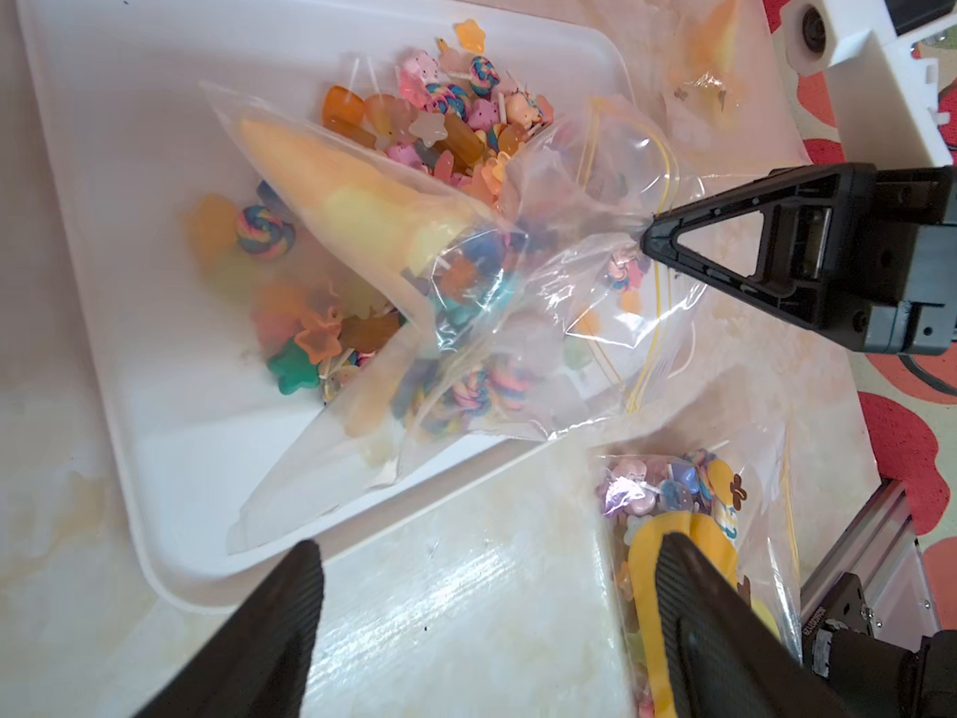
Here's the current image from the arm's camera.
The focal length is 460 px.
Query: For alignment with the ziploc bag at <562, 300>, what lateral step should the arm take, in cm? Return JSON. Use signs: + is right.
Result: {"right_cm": 3.3}
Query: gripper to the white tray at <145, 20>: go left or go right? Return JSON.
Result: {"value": "left"}
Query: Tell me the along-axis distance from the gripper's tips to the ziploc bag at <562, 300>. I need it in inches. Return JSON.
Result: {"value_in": 4.3}
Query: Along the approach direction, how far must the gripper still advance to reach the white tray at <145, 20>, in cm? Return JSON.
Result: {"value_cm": 17.6}
